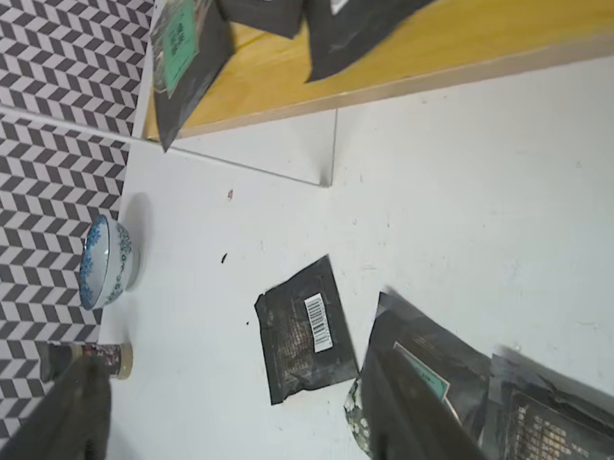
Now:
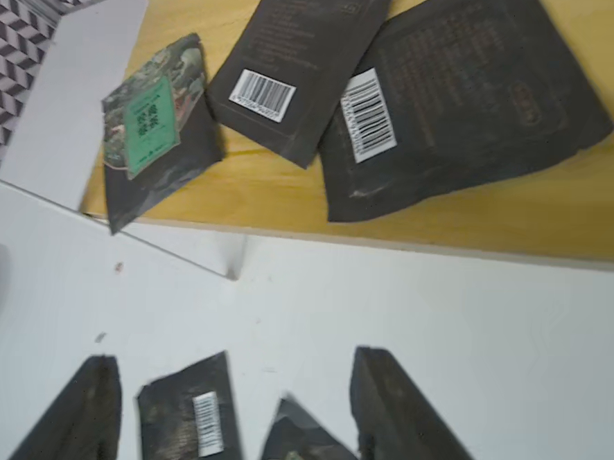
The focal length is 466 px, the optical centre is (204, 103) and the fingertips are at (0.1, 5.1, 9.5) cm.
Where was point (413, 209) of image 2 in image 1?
[385, 44]
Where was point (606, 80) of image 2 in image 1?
out of view
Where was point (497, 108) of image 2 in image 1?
out of view
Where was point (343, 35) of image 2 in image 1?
out of view
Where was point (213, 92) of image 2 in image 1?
out of view
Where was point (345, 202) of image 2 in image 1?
[325, 60]
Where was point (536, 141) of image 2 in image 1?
out of view
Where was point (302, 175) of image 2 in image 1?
[293, 47]
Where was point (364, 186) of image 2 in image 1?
[340, 37]
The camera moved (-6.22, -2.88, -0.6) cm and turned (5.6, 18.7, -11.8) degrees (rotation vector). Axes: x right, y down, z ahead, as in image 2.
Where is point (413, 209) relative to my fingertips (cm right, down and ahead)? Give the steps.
In image 1: (385, 44)
Lens distortion: small
Corrected for the turn = (385, 44) rotated by (-5.6, -18.7, 11.8) degrees = (228, 113)
Shift in x = 228 − 413 = -185 px
Pixels from centre = 228 − 204 = 24 px
Depth = (focal length × move right − pixels from centre × move ahead) ÷ shift = (466 × (-6.22) − 24 × (-0.6)) ÷ (-185) = (-2898.52 − (-14.4)) ÷ (-185) = -2884.12 ÷ (-185) = 15.6 cm
Right of the camera ≈ 6.9 cm
Down from the camera ≈ 3.3 cm
Offset = (right, down, depth) − fingertips = (6.9, 3.3, 15.6) − (0.1, 5.1, 9.5) = (6.8, -1.8, 6.1) cm
Between the fingers? no
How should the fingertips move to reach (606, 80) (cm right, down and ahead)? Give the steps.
In image 1: out of view, so can't triangulate
Depth by eye ≈ 14.1 cm
Right of the camera = (x − centre x) × depth ÷ focal length = (606 − 204) × 14.1 ÷ 466 = 12.2 cm
Down from the camera = (y − centre y) × depth ÷ focal length = (80 − 103) × 14.1 ÷ 466 = -0.7 cm
Offset = (right, down, depth) − fingertips = (12.2, -0.7, 14.1) − (0.1, 5.1, 9.5) = (12.1, -5.8, 4.6) cm
Between the fingers? no
